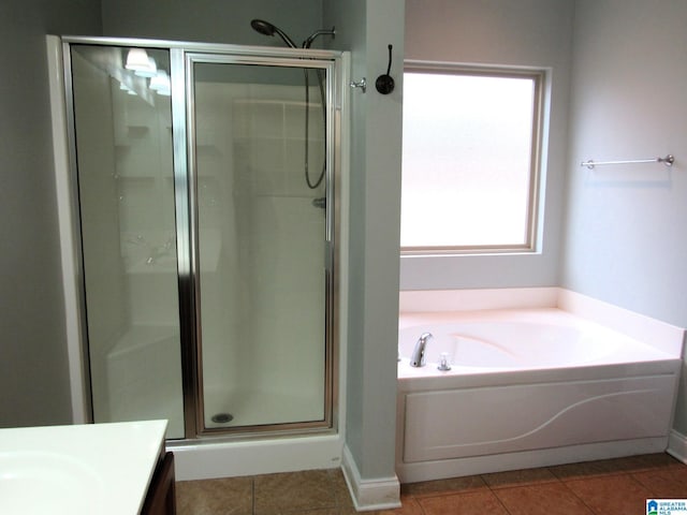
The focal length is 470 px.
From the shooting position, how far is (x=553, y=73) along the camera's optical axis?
2986mm

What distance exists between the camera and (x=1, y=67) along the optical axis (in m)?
1.50

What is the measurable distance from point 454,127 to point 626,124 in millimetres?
951

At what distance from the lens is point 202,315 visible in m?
2.38

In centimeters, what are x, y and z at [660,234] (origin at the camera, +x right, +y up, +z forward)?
(160, 12, 239)

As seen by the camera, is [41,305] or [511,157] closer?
[41,305]

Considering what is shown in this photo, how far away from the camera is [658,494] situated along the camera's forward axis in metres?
2.05

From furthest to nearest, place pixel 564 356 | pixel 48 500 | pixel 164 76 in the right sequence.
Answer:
pixel 564 356
pixel 164 76
pixel 48 500

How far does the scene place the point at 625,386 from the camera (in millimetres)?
2285

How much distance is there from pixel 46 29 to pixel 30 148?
520mm

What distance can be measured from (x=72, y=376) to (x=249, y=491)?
3.03 feet

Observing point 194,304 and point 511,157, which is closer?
point 194,304

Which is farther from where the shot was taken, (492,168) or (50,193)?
(492,168)

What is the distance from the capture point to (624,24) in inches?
101

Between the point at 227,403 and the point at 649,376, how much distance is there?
208cm

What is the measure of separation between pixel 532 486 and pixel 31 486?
1.98 meters

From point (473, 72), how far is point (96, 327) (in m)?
2.57

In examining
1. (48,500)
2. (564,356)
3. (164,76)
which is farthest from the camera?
(564,356)

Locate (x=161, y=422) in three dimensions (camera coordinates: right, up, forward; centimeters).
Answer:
(-40, -37, 105)

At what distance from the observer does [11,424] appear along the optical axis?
1541 millimetres

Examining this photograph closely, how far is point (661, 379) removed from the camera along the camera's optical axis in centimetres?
231

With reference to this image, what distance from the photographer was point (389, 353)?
191cm

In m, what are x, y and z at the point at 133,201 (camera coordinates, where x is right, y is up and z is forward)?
(-0.98, 0.26, 2.22)
